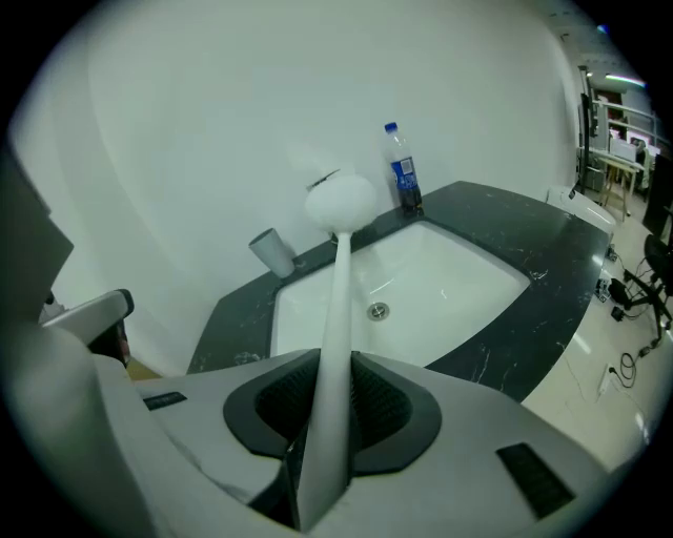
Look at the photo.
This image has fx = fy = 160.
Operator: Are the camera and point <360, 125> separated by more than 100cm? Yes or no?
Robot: no
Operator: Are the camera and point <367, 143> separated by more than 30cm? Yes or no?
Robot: yes
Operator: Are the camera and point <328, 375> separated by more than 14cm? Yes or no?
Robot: no
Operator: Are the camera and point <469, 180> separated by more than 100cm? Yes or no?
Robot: no
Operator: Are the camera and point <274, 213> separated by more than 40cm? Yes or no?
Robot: yes
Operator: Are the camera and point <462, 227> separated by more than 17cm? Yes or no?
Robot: yes
